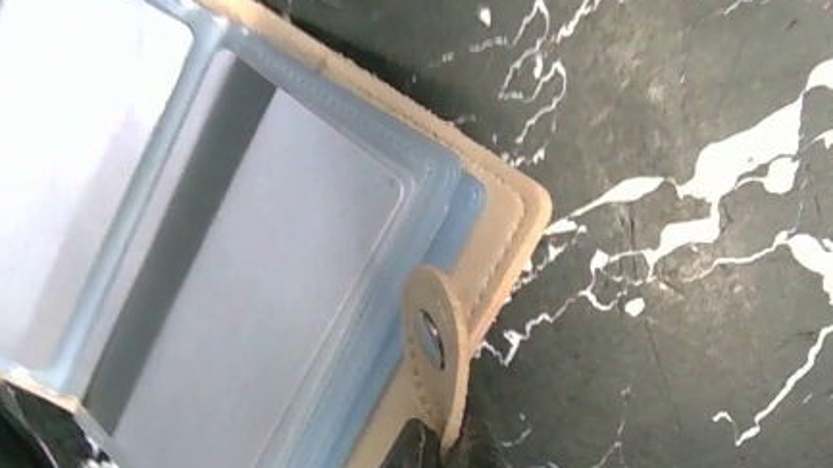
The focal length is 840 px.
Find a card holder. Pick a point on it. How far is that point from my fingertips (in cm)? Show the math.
Where the fingertips would meet: pixel (445, 437), depth ≈ 14.9 cm
Card holder: pixel (100, 183), depth ≈ 17.6 cm
Ahead = object depth - fingertip depth = 17.6 - 14.9 = 2.7 cm
Right of the fingertips ≈ -7.5 cm
Down from the fingertips ≈ -5.0 cm
Straight-line distance = sqrt(ahead^2 + right^2 + down^2) = sqrt(2.7^2 + (-7.5)^2 + (-5.0)^2) = 9.4 cm
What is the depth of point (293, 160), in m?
0.157
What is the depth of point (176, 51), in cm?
16.9
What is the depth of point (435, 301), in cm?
14.0
